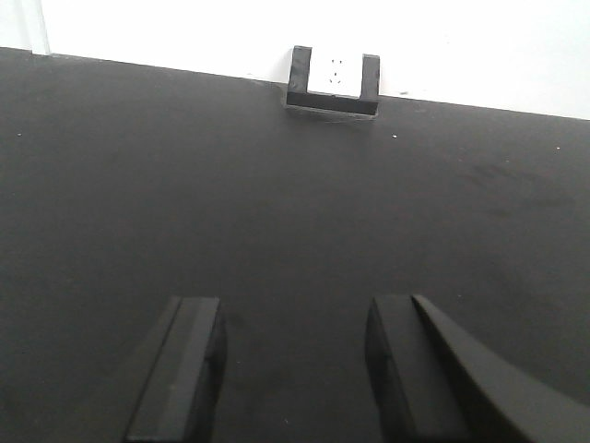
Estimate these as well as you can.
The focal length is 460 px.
Tell me the distance from the viewpoint to point (27, 67). Give it in centimetres. Reply in plain English. About 74.7 cm from the camera.
Can you tell me whether point (49, 149) or point (174, 110) is closer to the camera? Reply in plain English. Point (49, 149) sits closer.
Distance of point (147, 226) from the lens in centimetres? Reply in plain English. I'd say 47.3 cm.
In this picture, how far from the camera is point (430, 345) in centimetres? Reply in plain English. 9.6 cm, roughly.
Kindly provide the distance between point (430, 345) and point (314, 140). Give it in centimetres. Reply in plain English. My estimate is 57.7 cm.
How far does the camera sit from point (314, 140) in centimetres? Reply in plain English. I'd estimate 65.8 cm.
How far apart, point to point, are point (27, 67) and point (174, 110) in centimetres? Reply in plain English. I'd say 27.4 cm.
Report the point-to-point distance between point (49, 149) and point (551, 161). Give it in centimetres. Reply in plain English. It's about 69.1 cm.
